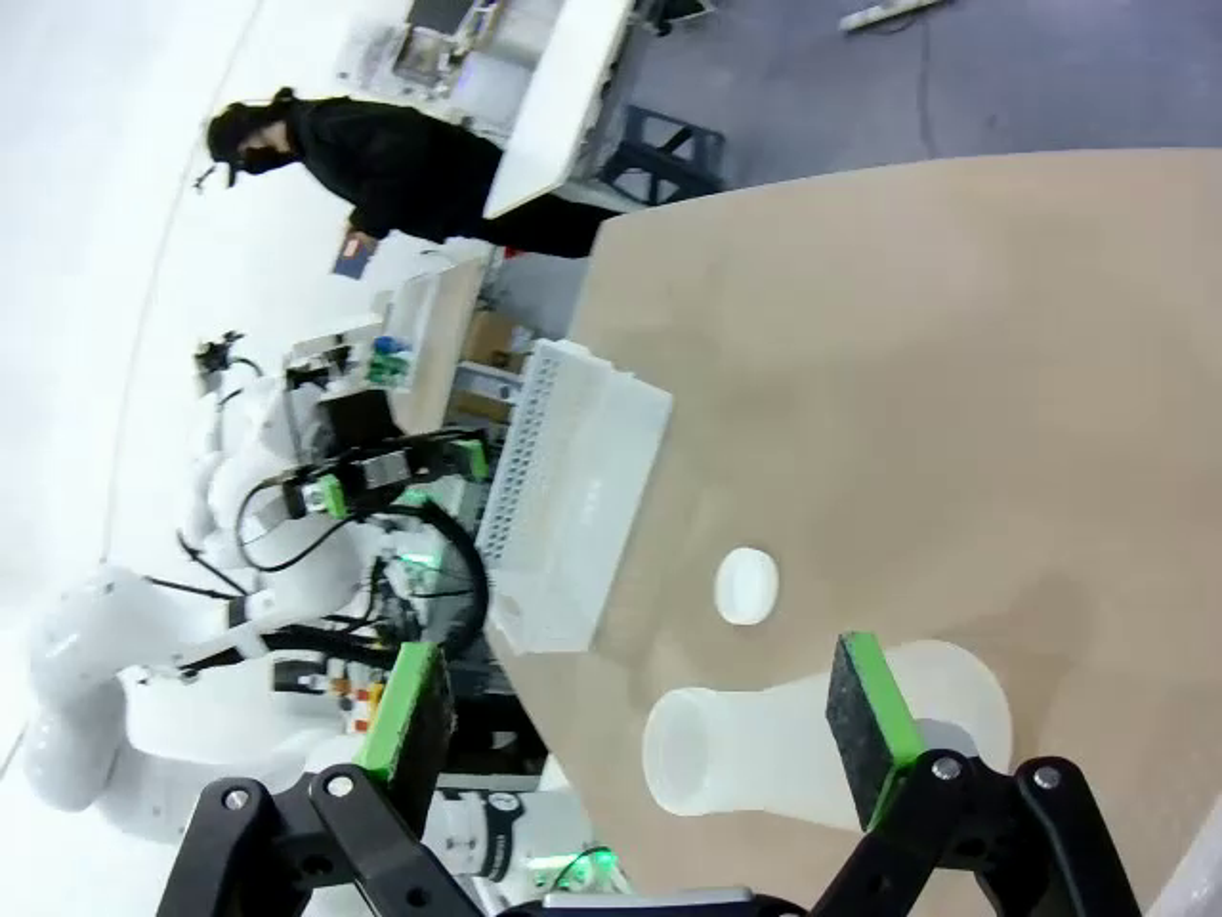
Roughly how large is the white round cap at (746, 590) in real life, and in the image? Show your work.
Physical size: about 5.5 cm
Endpoints: (746, 547), (746, 625)
Size in the image = 625 - 547 = 78 px
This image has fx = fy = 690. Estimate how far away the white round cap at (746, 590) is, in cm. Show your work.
Depth = focal length * physical size / size in the image = 690 * 5.5 / 78 = 48.7 cm
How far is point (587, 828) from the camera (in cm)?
81.5
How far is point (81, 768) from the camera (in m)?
0.49
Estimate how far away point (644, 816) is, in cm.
51.9
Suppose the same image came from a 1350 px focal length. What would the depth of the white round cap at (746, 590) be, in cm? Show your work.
Depth = focal length * physical size / size in the image = 1350 * 5.5 / 78 = 95.2 cm
